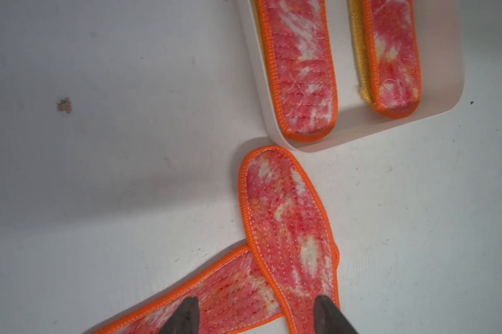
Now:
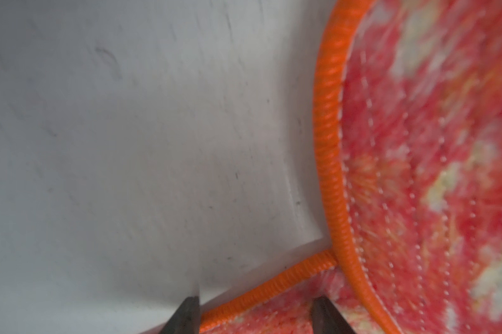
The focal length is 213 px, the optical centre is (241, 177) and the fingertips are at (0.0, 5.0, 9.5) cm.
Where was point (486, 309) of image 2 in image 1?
[308, 271]
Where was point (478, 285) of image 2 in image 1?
[301, 257]
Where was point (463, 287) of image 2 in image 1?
[296, 258]
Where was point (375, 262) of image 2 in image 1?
[261, 242]
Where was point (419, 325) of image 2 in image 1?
[284, 280]
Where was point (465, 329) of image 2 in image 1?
[303, 284]
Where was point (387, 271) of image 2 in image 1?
[266, 248]
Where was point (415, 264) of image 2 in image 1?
[276, 245]
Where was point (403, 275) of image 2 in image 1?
[273, 250]
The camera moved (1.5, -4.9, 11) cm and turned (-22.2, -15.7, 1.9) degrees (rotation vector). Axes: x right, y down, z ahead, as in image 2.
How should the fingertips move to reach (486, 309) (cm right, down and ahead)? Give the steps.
Same point in image 1: (308, 271)
Lens distortion: small
Corrected for the turn = (308, 271) rotated by (22.2, 15.7, -1.9) degrees = (373, 185)
Shift in y = 185 - 309 = -124 px
Pixels from centre = 185 - 177 = 8 px
Depth = (focal length * move down - pixels from centre * move ahead) / shift = (213 * (-4.9) - 8 * 11) / (-124) = (-1043.7 - 88) / (-124) = -1131.7 / (-124) = 9.1 cm
Right of the camera ~ 10.6 cm
Down from the camera ~ 5.4 cm
From the fingertips = (right, down, depth) - fingertips = (10.6, 5.4, 9.1) - (0.0, 5.0, 9.5) = (10.6, 0.4, -0.4) cm
Between the fingers? no
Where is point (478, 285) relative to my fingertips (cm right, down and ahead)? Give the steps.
Same point in image 1: (301, 257)
Lens distortion: small
Corrected for the turn = (301, 257) rotated by (22.2, 15.7, -1.9) degrees = (366, 172)
Shift in y = 172 - 285 = -113 px
Pixels from centre = 172 - 177 = -5 px
Depth = (focal length * move down - pixels from centre * move ahead) / shift = (213 * (-4.9) - (-5) * 11) / (-113) = (-1043.7 - (-55)) / (-113) = -988.7 / (-113) = 8.7 cm
Right of the camera ~ 9.8 cm
Down from the camera ~ 4.2 cm
From the fingertips = (right, down, depth) - fingertips = (9.8, 4.2, 8.7) - (0.0, 5.0, 9.5) = (9.8, -0.8, -0.8) cm
Between the fingers? no
